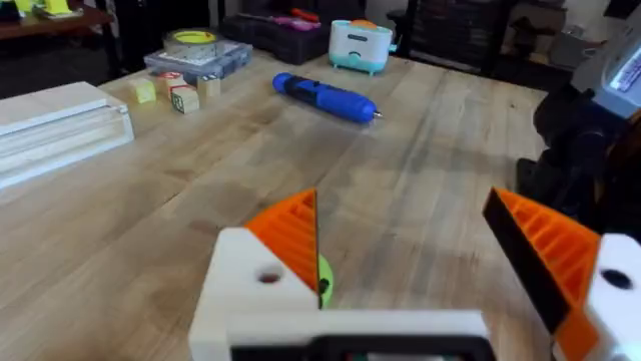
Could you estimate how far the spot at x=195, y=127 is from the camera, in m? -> approximately 0.557 metres
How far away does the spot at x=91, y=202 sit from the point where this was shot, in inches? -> approximately 15.9 inches
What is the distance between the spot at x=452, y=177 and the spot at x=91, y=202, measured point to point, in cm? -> approximately 45.9 centimetres
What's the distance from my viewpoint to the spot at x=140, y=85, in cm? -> approximately 59.3 centimetres
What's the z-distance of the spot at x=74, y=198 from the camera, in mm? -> approximately 406 millimetres
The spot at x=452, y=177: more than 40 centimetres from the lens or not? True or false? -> true
